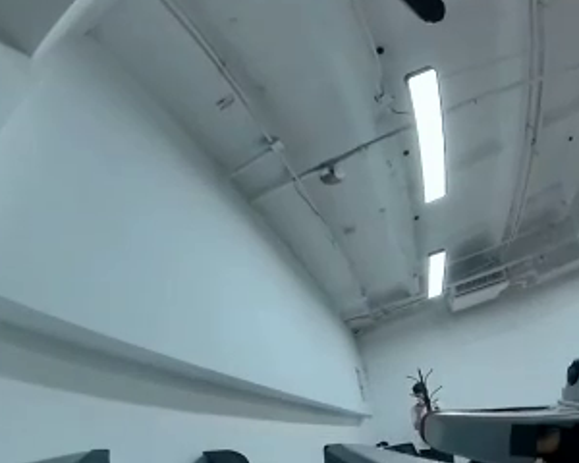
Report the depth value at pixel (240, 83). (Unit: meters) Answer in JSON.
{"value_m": 2.05}
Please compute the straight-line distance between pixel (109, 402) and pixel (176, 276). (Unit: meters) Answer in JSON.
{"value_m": 0.58}
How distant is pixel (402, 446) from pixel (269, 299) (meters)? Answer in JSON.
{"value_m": 1.99}
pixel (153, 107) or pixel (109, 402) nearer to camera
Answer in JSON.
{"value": "pixel (109, 402)"}
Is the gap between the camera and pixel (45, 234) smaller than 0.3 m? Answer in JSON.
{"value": false}
